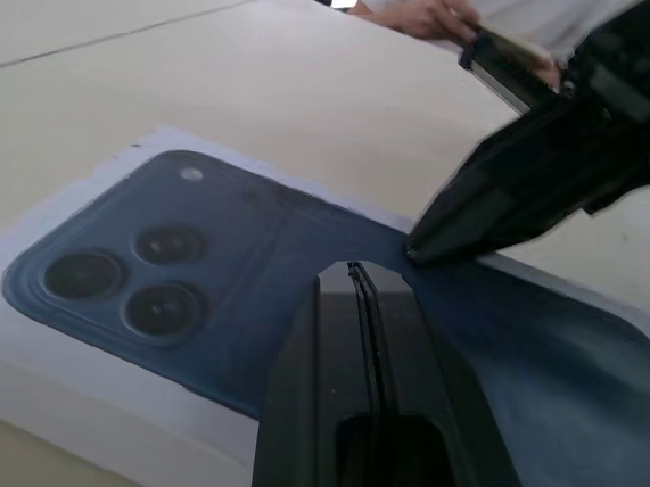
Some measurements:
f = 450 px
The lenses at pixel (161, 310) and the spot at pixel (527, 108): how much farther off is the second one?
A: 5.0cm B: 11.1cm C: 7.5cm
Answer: A
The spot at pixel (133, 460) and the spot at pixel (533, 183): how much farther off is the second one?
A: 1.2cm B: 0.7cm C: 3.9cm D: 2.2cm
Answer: C
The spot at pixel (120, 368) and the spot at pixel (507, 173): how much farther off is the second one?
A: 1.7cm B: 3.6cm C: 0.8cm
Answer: B
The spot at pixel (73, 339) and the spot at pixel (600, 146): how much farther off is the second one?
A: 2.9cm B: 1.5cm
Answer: A
